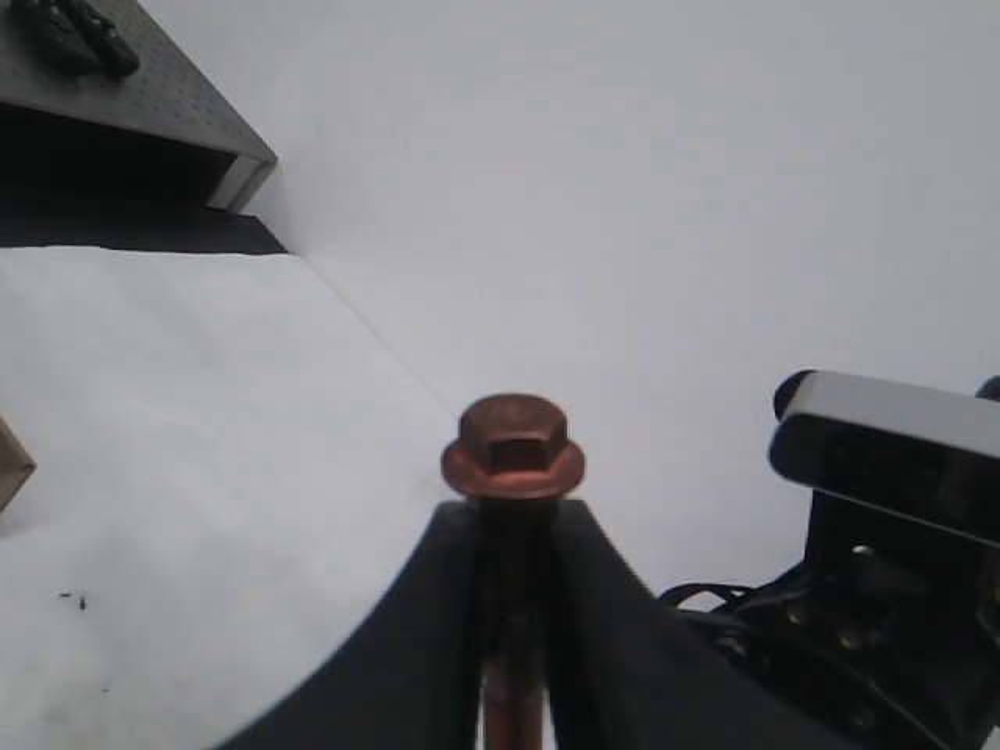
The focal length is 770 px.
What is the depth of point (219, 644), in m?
0.410
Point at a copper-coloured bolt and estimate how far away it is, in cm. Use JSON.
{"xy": [511, 452], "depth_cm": 10.1}
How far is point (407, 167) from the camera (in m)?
0.762
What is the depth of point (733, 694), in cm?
6.8
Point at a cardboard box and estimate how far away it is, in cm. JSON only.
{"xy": [16, 461], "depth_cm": 35.1}
